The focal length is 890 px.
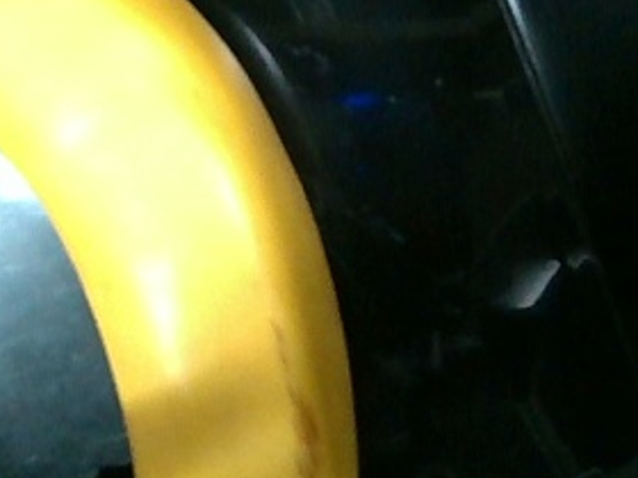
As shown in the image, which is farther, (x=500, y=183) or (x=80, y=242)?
(x=500, y=183)

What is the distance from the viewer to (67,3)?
12.6 centimetres

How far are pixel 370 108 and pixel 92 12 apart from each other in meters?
0.059

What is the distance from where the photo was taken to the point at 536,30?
15.7 centimetres

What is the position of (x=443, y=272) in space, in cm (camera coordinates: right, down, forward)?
(2.4, 0.6, 17.1)

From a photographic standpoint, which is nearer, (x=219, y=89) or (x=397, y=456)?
(x=219, y=89)

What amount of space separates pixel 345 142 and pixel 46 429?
0.086m

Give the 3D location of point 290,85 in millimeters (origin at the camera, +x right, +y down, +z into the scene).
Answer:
(-5, -29, 167)

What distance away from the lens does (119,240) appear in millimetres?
126

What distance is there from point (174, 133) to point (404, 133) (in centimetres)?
5.7

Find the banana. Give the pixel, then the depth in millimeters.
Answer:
[208,315], 125 millimeters

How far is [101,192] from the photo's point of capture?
0.413 ft

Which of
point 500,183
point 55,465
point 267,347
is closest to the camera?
point 267,347

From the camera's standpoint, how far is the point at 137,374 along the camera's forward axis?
129mm

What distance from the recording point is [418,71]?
6.46 inches

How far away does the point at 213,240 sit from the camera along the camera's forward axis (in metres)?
0.124

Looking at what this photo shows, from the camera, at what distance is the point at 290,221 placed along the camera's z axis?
0.127 metres
